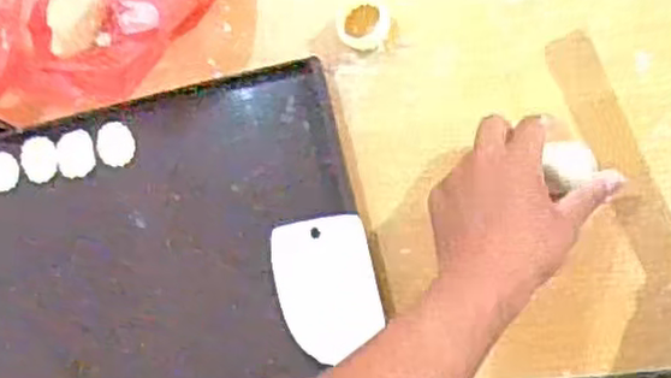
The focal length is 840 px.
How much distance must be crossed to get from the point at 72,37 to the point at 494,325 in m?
0.41

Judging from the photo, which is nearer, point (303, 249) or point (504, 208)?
point (504, 208)

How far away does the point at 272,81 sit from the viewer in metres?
0.67

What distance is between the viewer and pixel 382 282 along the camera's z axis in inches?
24.93

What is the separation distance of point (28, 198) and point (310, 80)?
0.847 feet

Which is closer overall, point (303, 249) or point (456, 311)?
point (456, 311)

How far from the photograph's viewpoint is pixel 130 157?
69.6 cm

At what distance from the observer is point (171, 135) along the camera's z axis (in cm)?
68.5

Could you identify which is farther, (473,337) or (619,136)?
(619,136)

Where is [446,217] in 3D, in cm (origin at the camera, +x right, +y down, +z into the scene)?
(7.4, 1.9, 55.8)

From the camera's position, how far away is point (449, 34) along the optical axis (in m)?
0.65

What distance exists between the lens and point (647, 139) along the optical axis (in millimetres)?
613

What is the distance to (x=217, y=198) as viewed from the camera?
0.68 meters

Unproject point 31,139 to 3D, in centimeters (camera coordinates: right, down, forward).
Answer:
(-24.6, -4.0, 70.6)

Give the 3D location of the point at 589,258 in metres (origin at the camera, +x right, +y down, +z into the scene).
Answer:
(0.189, 0.051, 0.615)

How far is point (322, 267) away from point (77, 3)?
0.933ft

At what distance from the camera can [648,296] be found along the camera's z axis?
604 mm

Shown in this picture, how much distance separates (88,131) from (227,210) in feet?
0.43

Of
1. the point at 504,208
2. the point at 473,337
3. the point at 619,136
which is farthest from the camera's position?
the point at 619,136

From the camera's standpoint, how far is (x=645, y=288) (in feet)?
1.99

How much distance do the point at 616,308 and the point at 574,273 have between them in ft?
0.13

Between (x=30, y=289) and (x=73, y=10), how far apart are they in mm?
233

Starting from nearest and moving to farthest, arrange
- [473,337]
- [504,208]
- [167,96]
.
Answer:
1. [473,337]
2. [504,208]
3. [167,96]
